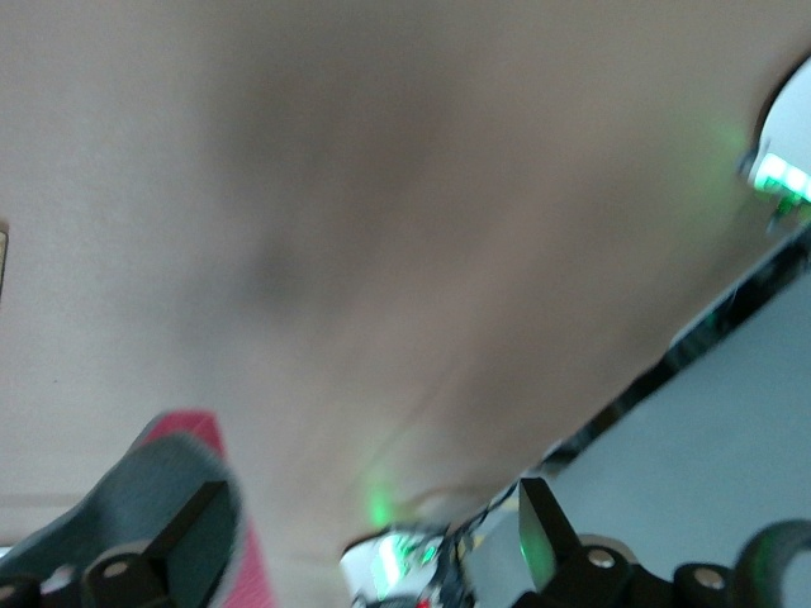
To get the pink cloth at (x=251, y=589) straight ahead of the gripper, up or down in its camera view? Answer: Down.
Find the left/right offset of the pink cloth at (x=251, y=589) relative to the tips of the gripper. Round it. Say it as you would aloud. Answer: Left six centimetres.
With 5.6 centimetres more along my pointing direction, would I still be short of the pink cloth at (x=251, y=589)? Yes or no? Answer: No.
